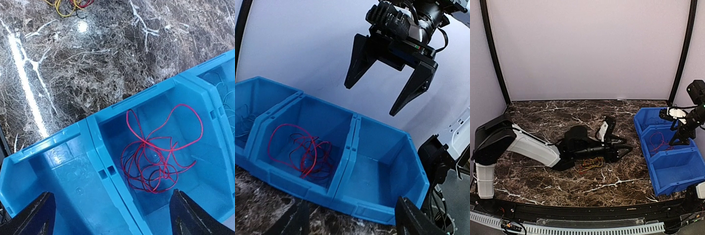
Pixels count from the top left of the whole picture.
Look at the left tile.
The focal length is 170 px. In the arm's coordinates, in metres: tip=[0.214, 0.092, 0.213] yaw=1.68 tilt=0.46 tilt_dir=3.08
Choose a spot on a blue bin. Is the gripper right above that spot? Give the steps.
Blue bin: at (126, 100)
Spot straight below the gripper: (106, 163)
Offset right in the image ≈ 0.033 m
Offset up in the image ≈ 0.073 m
Image right, in the arm's axes = (cos(yaw), sin(yaw)) = (cos(1.68), sin(1.68)) = (-0.109, 0.994)
Image up, in the arm's axes = (-sin(yaw), cos(yaw)) = (-0.994, -0.109)
Move = offset right × image right + offset up × image up = 0.033 × (-0.109, 0.994) + 0.073 × (-0.994, -0.109) = (-0.076, 0.025) m
Target = tip + move = (0.214, 0.092) + (-0.076, 0.025) = (0.138, 0.117) m
Length of the move = √((-0.076)² + 0.025²) = 0.080 m
Lined up (within 0.02 m)? 0.080 ≥ 0.02, so no
